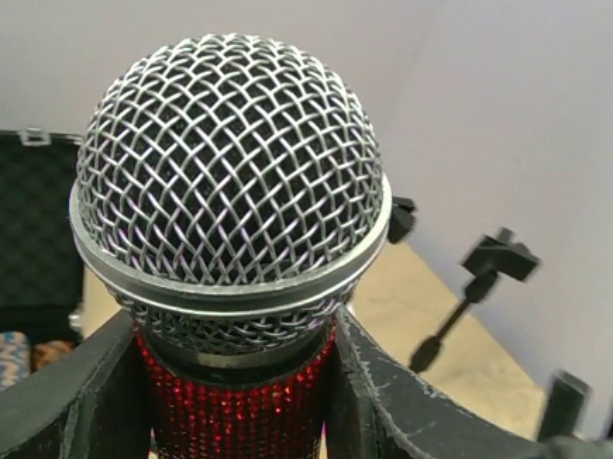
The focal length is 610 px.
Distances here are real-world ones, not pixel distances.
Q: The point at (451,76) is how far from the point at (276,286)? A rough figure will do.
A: 93 centimetres
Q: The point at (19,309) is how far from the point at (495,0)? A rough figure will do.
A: 75 centimetres
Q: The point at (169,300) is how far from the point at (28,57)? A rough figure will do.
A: 64 centimetres
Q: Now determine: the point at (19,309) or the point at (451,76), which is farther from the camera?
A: The point at (451,76)
